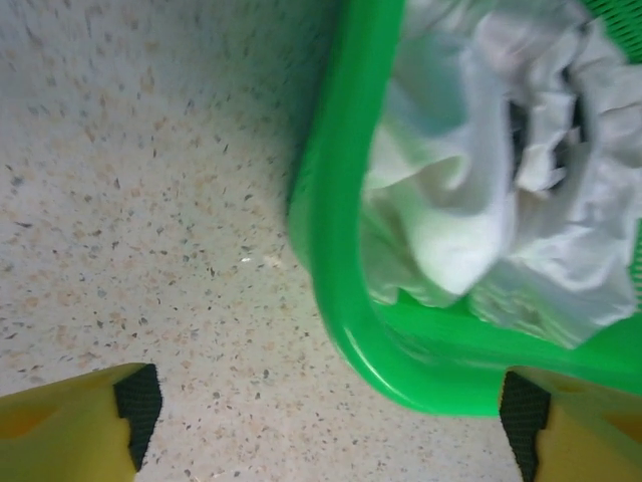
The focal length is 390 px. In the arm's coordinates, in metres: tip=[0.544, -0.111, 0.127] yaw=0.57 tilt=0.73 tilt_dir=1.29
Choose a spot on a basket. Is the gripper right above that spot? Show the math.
Basket: at (439, 362)
Where the gripper would land: (200, 309)
Error right in the picture ≈ 0.058 m
Error up in the picture ≈ -0.010 m
Picture right, in the arm's axes = (cos(yaw), sin(yaw)) = (cos(0.57), sin(0.57)) = (0.842, 0.540)
Picture up, in the arm's axes = (-sin(yaw), cos(yaw)) = (-0.540, 0.842)
Move = error right × picture right + error up × picture up = 0.058 × (0.842, 0.540) + (-0.010) × (-0.540, 0.842) = (0.054, 0.023) m
New position = tip + move = (0.544, -0.111) + (0.054, 0.023) = (0.598, -0.088) m
Distance to move = √(0.054² + 0.023²) = 0.059 m
Lined up (within 0.02 m)? 0.059 ≥ 0.02, so no
